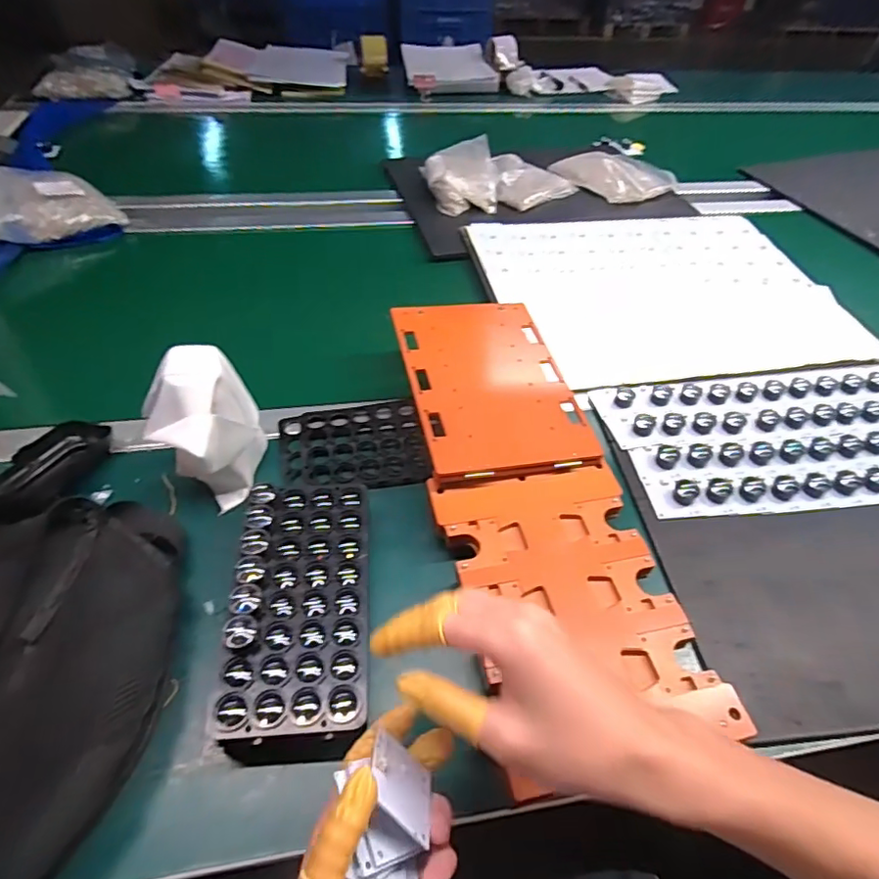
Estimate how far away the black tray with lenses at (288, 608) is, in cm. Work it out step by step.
Opposite edges: (294, 487), (288, 763)
Real span ≈ 20.9 cm
Span in pixels = √((294 - 288)² + (763 - 487)²) = 276 px
Focal length ≈ 550 px
Distance from the camera = focal length · real span / span in pixels = 550 · 20.9 / 276 = 41.6 cm
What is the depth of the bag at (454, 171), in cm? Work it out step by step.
Opposite edges: (459, 142), (459, 215)
Real span ≈ 12.2 cm
Span in pixels = 215 - 142 = 73 px
Distance from the camera = focal length · real span / span in pixels = 550 · 12.2 / 73 = 91.9 cm
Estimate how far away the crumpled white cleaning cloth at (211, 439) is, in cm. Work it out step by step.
Opposite edges: (157, 367), (257, 469)
Real span ≈ 12.5 cm
Span in pixels = √((257 - 157)² + (469 - 367)²) = 143 px
Distance from the camera = focal length · real span / span in pixels = 550 · 12.5 / 143 = 48.1 cm
